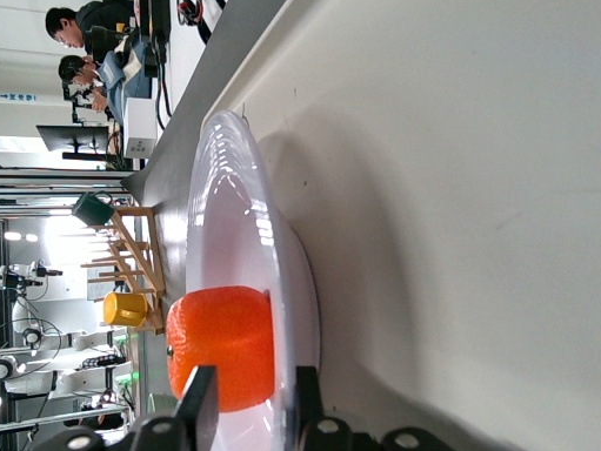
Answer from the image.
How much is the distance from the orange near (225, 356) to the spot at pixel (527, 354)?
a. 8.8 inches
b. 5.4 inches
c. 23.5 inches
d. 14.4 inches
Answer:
b. 5.4 inches
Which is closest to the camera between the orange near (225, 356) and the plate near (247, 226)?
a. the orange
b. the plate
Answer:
a. the orange
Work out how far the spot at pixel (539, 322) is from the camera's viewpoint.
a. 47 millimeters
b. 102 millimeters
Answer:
b. 102 millimeters
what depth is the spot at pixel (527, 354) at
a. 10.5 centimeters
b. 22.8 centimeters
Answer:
a. 10.5 centimeters
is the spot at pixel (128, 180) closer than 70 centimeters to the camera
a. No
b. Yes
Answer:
a. No
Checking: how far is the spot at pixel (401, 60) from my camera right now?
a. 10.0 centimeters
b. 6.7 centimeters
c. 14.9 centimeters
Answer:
c. 14.9 centimeters
